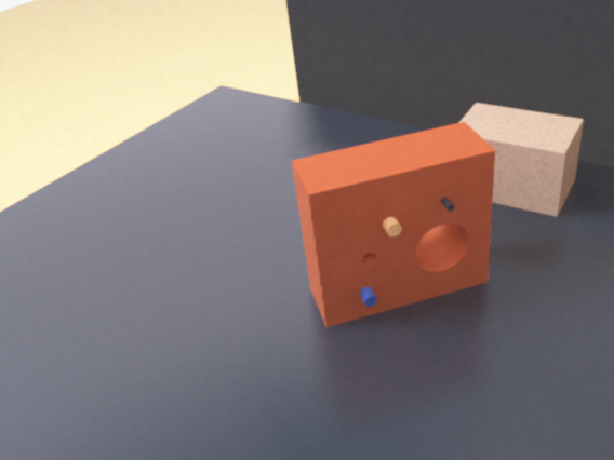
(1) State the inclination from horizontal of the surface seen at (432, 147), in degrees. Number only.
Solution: 0
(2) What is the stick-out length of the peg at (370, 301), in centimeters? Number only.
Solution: 1.3
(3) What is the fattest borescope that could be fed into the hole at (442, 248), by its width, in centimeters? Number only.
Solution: 5.2
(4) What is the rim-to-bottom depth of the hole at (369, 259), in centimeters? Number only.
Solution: 1.1
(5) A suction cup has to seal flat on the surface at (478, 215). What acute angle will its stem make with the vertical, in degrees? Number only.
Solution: 90
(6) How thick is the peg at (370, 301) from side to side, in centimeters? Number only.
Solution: 1.1
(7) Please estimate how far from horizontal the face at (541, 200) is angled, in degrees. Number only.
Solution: 90
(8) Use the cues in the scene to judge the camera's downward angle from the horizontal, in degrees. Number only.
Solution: 36
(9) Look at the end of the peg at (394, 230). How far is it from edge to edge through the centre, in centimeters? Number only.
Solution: 1.2
